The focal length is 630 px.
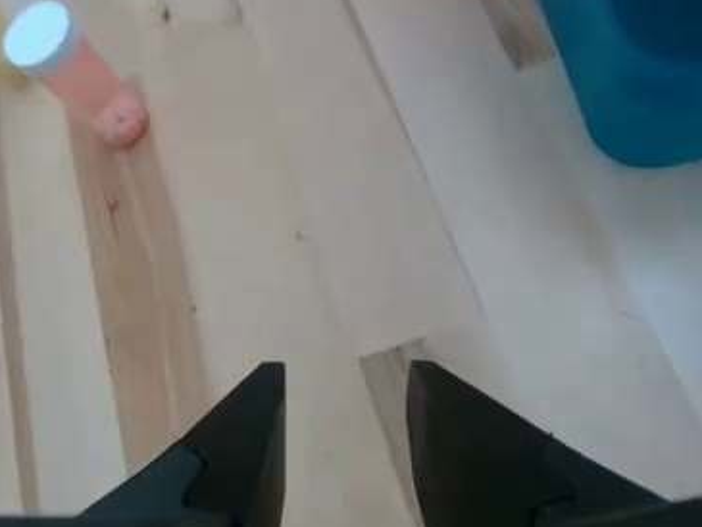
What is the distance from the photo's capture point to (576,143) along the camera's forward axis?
0.222 metres

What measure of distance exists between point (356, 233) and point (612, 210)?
83 mm

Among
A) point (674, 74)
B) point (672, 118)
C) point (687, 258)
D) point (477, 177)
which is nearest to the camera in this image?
point (674, 74)

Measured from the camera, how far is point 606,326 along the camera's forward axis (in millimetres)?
199

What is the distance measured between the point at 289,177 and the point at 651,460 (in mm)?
150

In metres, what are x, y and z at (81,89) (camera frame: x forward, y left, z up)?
(0.223, 0.100, 0.065)

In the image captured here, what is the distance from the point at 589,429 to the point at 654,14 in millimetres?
148

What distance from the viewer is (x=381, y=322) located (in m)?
0.213

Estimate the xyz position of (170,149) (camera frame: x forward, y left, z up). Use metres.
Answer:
(0.252, 0.075, 0.047)

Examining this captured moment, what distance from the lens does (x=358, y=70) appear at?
248 mm

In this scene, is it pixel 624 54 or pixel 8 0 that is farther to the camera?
pixel 8 0

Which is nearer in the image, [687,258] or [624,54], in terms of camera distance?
[624,54]

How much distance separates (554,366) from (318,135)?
0.389 ft

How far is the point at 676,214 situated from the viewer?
0.680 ft

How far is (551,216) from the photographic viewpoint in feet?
0.704

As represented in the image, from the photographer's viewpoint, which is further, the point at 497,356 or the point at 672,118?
the point at 497,356

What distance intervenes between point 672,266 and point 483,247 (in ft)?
0.183

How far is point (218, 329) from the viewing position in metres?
0.222

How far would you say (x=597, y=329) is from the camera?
199 mm

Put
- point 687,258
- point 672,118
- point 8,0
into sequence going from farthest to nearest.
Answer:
1. point 8,0
2. point 687,258
3. point 672,118

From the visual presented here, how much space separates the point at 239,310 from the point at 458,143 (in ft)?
0.325

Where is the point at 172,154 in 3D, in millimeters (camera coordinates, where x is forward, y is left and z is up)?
(251, 74, 45)

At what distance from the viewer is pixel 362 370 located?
0.208 m
